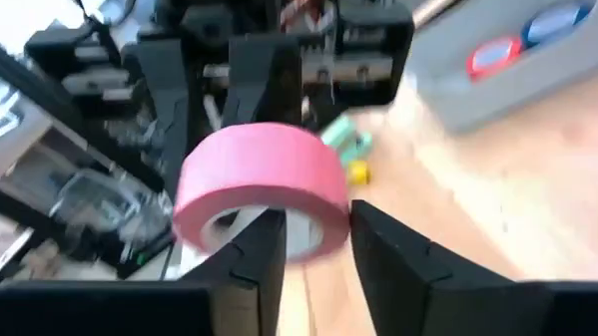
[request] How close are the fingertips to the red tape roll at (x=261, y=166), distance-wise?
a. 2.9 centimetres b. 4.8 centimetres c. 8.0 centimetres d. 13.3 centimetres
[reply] a
